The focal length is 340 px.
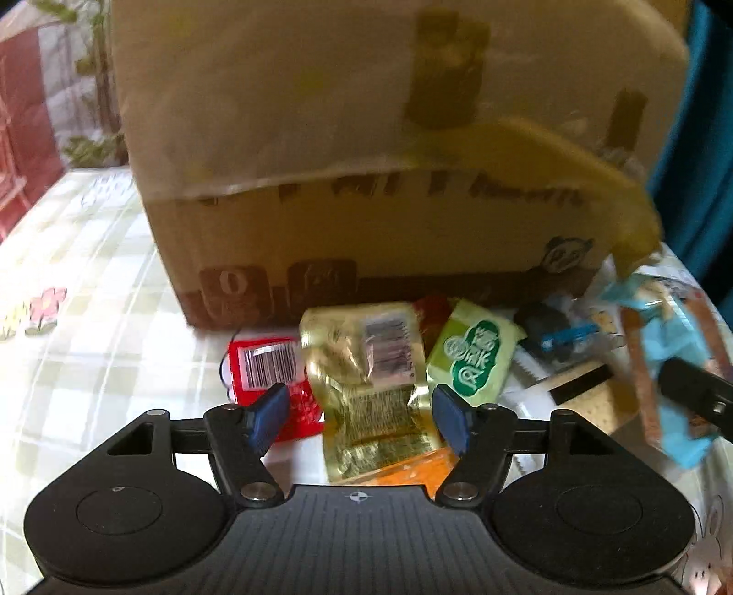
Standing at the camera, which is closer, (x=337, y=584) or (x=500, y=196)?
(x=337, y=584)

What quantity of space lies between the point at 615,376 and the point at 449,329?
13.5cm

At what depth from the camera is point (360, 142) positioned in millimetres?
119

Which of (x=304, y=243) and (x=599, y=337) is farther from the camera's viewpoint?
(x=599, y=337)

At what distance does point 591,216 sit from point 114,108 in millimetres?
991

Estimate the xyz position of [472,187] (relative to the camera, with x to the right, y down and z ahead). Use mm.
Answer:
(53, -57, 145)

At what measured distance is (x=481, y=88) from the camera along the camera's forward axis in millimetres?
106

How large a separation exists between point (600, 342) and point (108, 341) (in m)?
0.351

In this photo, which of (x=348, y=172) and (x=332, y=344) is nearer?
(x=348, y=172)

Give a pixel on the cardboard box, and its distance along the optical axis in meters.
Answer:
[367, 220], 0.151 meters

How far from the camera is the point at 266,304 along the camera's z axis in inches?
7.16

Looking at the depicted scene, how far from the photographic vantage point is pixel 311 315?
0.537ft

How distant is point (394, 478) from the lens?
0.456 ft

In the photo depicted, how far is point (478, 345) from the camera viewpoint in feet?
0.585

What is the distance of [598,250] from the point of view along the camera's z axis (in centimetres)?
19.8

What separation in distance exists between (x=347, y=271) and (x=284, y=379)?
0.064 metres

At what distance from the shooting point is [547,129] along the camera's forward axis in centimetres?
12.2

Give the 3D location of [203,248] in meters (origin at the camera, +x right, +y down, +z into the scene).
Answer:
(-0.072, -0.028, 0.144)
